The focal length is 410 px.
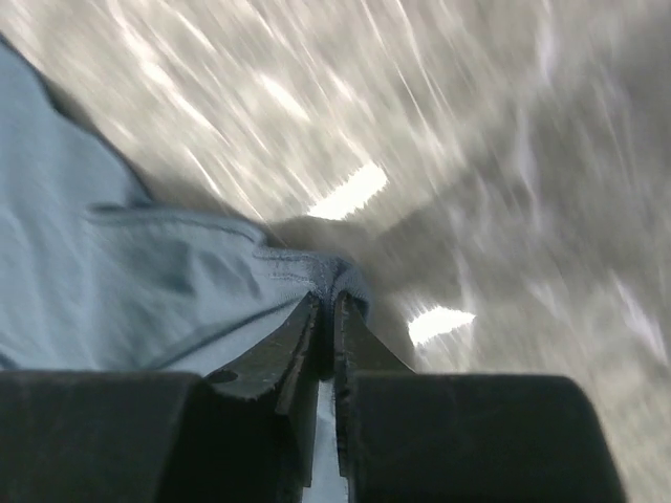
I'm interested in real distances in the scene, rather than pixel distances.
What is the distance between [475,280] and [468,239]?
0.049 ft

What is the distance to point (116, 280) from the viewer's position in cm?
19.8

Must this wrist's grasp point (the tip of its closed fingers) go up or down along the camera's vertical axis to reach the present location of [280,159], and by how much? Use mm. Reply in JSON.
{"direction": "up", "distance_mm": 51}

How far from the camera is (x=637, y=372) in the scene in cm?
13.2

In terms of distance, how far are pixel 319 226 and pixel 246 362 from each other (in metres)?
0.08

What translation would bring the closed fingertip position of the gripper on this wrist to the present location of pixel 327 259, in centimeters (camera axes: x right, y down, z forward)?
(-0.1, -1.5, 0.5)

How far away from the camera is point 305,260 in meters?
0.16

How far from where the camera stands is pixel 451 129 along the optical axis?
12.6 centimetres

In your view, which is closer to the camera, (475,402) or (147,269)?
(475,402)

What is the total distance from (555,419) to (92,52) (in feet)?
0.65

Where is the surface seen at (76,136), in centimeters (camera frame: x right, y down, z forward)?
(-11.7, -4.9, 17.8)

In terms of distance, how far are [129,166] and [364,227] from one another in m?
0.11

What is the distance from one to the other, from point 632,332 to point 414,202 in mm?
80

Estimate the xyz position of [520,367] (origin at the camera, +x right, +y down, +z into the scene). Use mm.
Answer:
(63, 42, 146)

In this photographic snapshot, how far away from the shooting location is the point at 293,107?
0.464 feet

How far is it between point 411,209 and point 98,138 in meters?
0.14

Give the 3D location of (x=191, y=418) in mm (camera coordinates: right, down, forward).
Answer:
(-12, 13, 32)

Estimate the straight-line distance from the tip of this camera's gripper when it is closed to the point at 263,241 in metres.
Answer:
0.04

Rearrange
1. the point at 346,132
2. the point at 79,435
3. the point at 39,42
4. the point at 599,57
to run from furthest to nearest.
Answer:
1. the point at 39,42
2. the point at 346,132
3. the point at 599,57
4. the point at 79,435

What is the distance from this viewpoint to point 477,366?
152 millimetres

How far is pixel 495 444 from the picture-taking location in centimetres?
3.0

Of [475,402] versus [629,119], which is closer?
[475,402]

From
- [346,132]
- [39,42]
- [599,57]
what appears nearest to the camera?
[599,57]

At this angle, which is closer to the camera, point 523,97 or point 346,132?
point 523,97

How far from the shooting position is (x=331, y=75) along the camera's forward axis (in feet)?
0.44

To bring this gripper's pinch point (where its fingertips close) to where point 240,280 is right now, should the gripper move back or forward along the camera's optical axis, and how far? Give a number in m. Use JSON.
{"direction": "forward", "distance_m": 0.025}

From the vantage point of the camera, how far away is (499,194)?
0.419 feet
